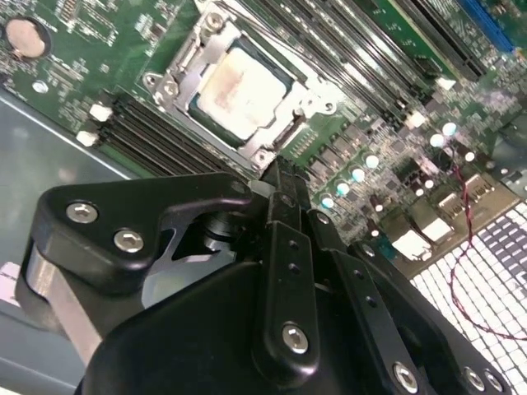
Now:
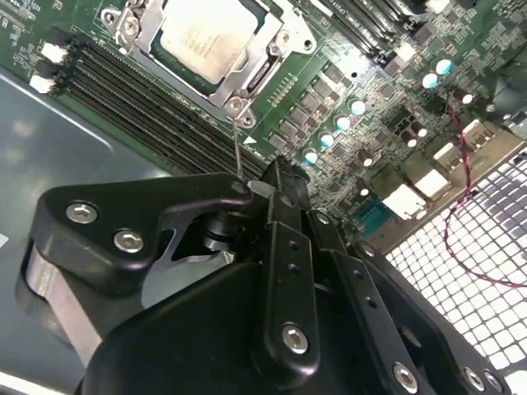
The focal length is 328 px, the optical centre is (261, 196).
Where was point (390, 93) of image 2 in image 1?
[401, 148]
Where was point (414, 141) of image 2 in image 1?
[421, 191]
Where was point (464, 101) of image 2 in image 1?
[467, 158]
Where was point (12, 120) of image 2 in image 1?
[57, 168]
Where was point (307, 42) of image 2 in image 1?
[328, 104]
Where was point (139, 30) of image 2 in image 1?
[178, 93]
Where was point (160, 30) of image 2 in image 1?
[197, 92]
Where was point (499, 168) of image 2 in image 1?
[497, 220]
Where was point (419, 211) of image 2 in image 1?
[424, 253]
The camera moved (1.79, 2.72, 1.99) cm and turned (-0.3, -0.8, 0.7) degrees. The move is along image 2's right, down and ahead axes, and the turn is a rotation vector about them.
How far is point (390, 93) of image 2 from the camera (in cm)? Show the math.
In image 1: (401, 148)
Lens distortion: small
With the camera's turn undone = (401, 148) rotated by (0.3, 0.8, -0.7) degrees = (406, 144)
Shift in y = 144 - 93 = 51 px
Pixels from centre = 144 - 196 = -52 px
Depth = (focal length × move down - pixels from centre × move ahead) / shift = (328 × 2.72 - (-52) × 1.99) / 51 = (892.16 - (-103.48)) / 51 = 995.64 / 51 = 19.5 cm
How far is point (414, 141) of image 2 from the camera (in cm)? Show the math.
In image 1: (421, 191)
Lens distortion: small
With the camera's turn undone = (421, 191) rotated by (0.3, 0.8, -0.7) degrees = (427, 187)
Shift in y = 187 - 141 = 46 px
Pixels from centre = 187 - 196 = -9 px
Depth = (focal length × move down - pixels from centre × move ahead) / shift = (328 × 2.72 - (-9) × 1.99) / 46 = (892.16 - (-17.91)) / 46 = 910.07 / 46 = 19.8 cm
